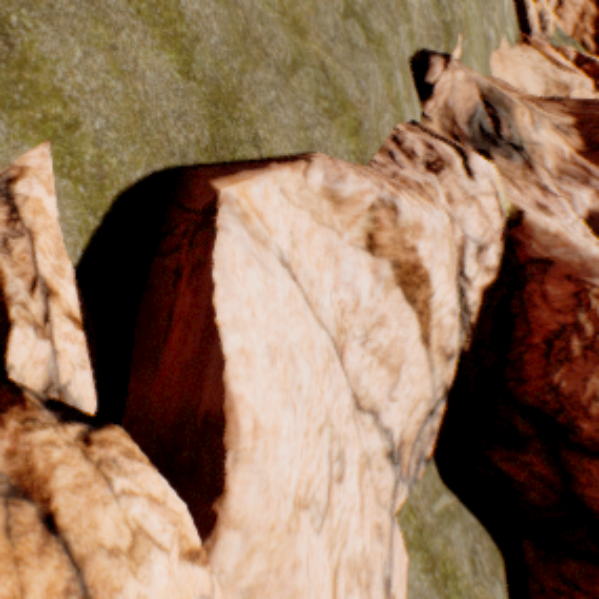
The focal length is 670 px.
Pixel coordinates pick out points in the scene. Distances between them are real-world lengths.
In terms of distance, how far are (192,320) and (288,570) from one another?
282 cm

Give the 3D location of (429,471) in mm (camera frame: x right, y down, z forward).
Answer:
(2376, 3200, 14243)

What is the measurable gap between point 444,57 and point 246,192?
35.0 feet

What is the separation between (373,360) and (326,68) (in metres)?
5.34

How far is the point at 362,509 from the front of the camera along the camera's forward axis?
11.0 meters

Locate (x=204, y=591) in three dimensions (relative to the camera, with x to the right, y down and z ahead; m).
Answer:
(-0.78, 2.21, 5.53)

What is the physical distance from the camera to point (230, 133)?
9556 millimetres

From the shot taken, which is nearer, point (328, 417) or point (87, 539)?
point (87, 539)

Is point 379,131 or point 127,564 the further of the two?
point 379,131

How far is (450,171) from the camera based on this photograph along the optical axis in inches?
561

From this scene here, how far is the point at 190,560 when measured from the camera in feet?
18.0

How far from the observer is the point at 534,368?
1477 centimetres

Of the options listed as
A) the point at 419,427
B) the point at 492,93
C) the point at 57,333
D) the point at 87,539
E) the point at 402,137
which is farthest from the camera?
the point at 492,93

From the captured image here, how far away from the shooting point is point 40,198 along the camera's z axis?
20.8 feet

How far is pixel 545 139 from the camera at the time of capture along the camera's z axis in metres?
19.5

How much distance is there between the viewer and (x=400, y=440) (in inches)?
498

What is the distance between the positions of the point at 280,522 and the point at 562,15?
56774 millimetres

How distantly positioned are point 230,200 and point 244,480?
3.07 meters

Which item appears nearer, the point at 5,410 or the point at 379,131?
the point at 5,410

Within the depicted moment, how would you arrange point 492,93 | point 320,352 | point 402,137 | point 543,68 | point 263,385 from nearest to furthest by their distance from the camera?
point 263,385 < point 320,352 < point 402,137 < point 492,93 < point 543,68

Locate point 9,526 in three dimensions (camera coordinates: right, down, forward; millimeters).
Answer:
(-1720, 1310, 3960)

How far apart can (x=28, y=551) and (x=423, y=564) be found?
1030cm

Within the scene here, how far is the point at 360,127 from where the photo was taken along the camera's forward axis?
12.7 meters
